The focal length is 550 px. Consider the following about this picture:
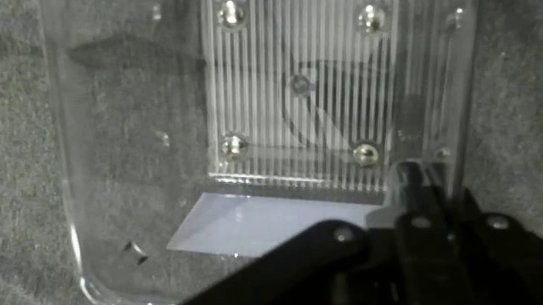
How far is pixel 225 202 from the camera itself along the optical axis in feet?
0.79

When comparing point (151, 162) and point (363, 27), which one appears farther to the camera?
point (151, 162)

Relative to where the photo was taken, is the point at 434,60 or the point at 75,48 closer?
the point at 434,60

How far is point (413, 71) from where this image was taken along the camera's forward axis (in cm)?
20.3

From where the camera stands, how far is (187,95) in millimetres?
228

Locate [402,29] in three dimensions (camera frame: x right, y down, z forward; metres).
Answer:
(0.049, -0.046, 0.201)

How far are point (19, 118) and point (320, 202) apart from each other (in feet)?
0.47

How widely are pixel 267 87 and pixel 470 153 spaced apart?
91 millimetres

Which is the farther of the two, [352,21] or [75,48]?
[75,48]

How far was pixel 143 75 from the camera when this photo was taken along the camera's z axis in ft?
0.75

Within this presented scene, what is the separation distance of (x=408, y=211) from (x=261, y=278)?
0.165ft

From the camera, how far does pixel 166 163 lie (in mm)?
241

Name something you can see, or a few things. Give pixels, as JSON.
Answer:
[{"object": "clear square container", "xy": [303, 92]}]

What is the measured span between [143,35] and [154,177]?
62 millimetres

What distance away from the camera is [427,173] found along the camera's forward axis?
15.6 cm

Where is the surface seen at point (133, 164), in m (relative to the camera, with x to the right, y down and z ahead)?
(-0.059, 0.005, 0.245)

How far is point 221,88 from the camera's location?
22.2cm

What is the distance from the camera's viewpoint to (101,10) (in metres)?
0.23
